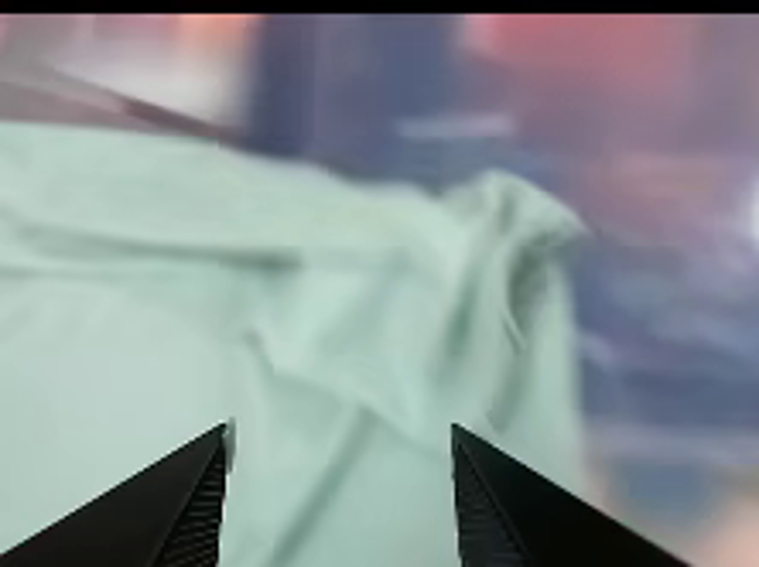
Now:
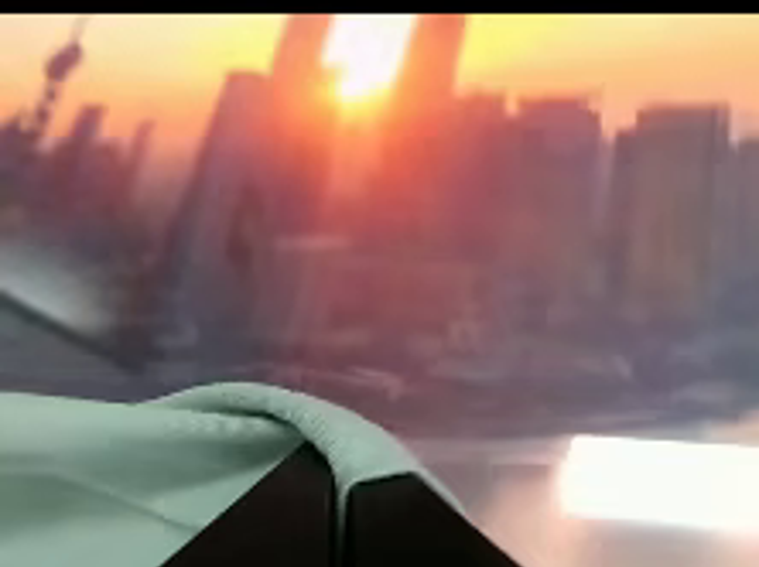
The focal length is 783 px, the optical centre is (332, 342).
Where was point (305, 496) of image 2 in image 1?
on the gripper
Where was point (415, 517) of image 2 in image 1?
on the gripper
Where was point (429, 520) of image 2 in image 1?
on the gripper
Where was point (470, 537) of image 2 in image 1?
on the gripper
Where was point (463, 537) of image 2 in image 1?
on the gripper
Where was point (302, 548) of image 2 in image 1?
on the gripper
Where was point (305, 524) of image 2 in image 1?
on the gripper
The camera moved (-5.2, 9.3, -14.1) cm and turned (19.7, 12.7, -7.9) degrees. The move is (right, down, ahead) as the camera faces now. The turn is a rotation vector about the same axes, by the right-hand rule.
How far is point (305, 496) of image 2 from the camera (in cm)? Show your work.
Match in image 1: it moves with the camera, so can't triangulate
Depth: about 15.1 cm
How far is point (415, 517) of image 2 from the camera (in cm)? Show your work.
Match in image 1: it moves with the camera, so can't triangulate
Depth: about 14.2 cm
